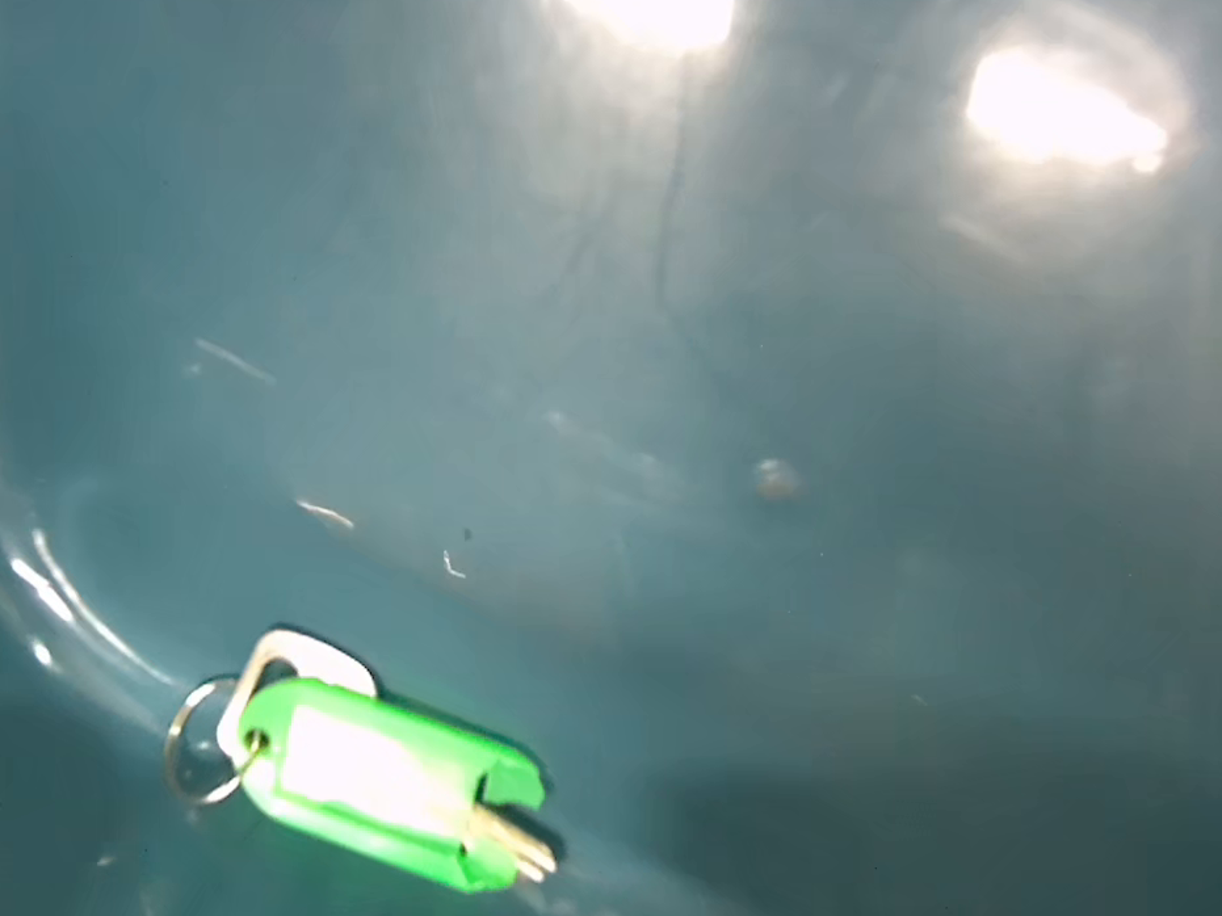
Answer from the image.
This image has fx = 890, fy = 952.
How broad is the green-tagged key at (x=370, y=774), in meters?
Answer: 0.020 meters
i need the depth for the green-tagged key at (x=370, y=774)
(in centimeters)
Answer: 12.0 centimeters
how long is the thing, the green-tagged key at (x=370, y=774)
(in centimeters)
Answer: 4.3 centimeters
